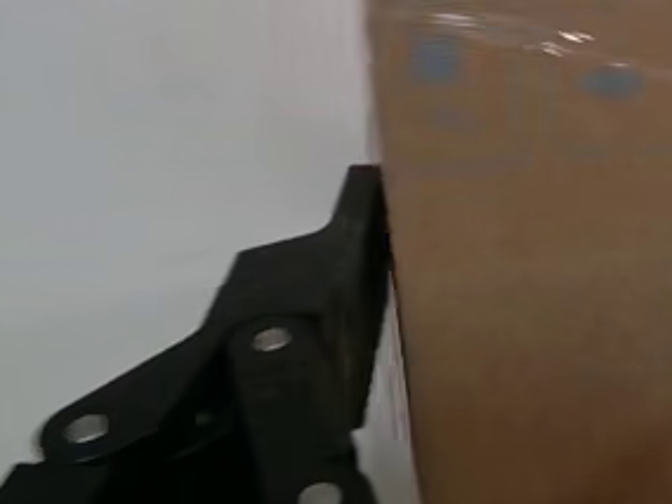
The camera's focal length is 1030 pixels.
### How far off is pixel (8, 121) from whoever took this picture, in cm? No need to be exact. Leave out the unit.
42

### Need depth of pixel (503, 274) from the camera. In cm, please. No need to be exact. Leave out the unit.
14

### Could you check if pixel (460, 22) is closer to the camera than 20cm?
Yes

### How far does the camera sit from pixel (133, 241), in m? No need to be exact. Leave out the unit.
0.40

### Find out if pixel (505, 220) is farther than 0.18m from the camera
No

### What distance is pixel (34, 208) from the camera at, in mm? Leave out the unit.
411

